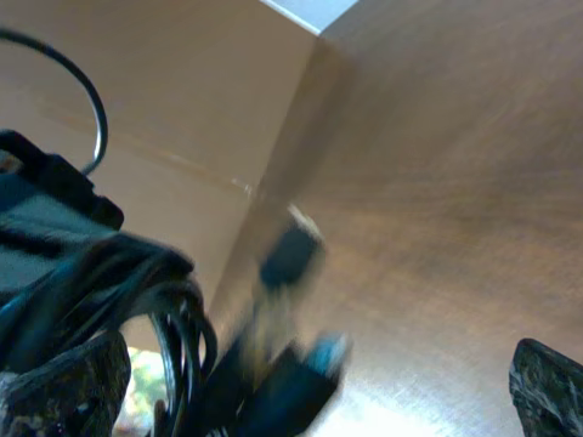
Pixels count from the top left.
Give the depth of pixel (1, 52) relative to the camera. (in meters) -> 0.76 m.
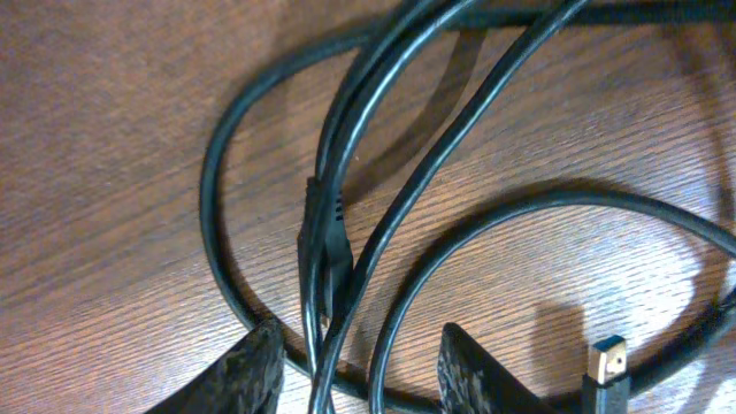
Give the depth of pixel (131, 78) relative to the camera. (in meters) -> 0.13 m.
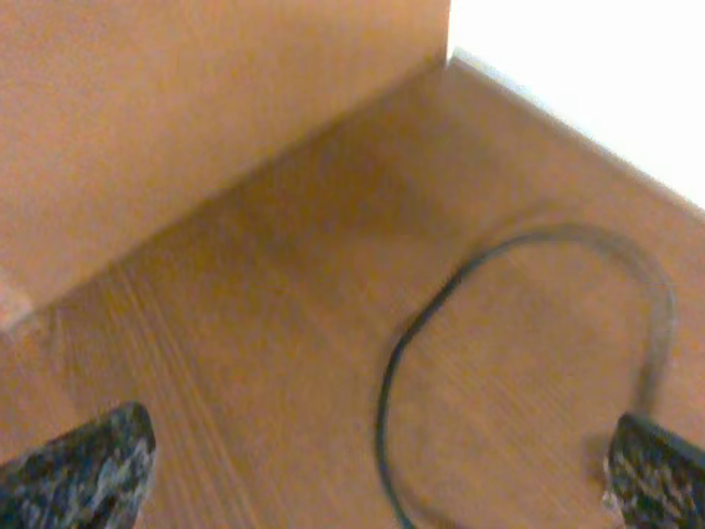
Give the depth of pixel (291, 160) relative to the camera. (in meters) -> 0.41 m.
